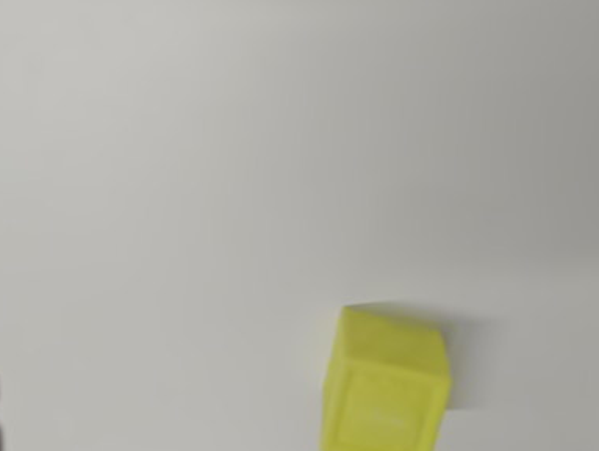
So how far away from us is the point at (222, 285) in this picture (mm)?
Answer: 428
Is the point at (172, 196) in excess of 200 millimeters from the lens?
Answer: yes
Guess how far the point at (469, 91) is from the lens. Measure in mm.
Answer: 386
At what distance from the camera does the point at (432, 310) appear (mm)?
Answer: 427
From the camera, how far is the point at (85, 215) (mm)?
Answer: 419
Determine whether the point at (89, 118) is positioned at a distance of less than 900 millimeters from the camera.
Answer: yes
Checking: how far is the point at (89, 118) from the point at (274, 11) (mm)?
Answer: 108
200 millimeters — is the point at (274, 11) closer than that to the camera?
Answer: no
